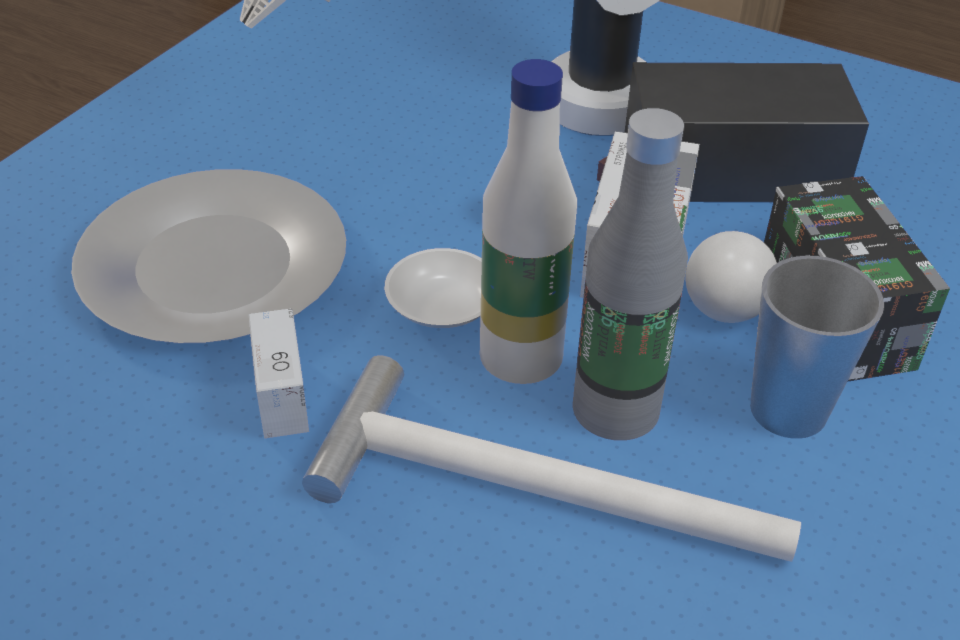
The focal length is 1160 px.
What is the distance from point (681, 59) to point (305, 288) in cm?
48.4

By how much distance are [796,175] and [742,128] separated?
0.07 metres

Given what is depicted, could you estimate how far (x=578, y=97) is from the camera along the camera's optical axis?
3.335 ft

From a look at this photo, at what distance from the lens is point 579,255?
2.999 feet

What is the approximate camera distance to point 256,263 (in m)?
0.90

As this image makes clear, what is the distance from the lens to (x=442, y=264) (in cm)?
88.7

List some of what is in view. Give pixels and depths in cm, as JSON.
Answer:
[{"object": "ball", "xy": [728, 276], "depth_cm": 81.5}, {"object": "bottle", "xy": [633, 288], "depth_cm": 68.2}]

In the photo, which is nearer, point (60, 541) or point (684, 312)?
point (60, 541)

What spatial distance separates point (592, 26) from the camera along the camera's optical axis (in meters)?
0.98

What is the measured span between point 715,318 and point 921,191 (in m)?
0.27

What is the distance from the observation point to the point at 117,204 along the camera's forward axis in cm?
92.5

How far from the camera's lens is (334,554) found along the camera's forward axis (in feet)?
2.31

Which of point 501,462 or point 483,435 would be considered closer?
point 501,462

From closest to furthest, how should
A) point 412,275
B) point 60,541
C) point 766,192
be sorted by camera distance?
point 60,541, point 412,275, point 766,192

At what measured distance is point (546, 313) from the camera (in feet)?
2.52

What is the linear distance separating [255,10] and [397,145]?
0.18 metres

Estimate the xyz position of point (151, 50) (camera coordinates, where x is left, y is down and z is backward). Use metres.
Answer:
(0.835, -0.685, -2.949)

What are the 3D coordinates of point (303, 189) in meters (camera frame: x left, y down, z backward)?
(0.143, -0.106, -0.943)
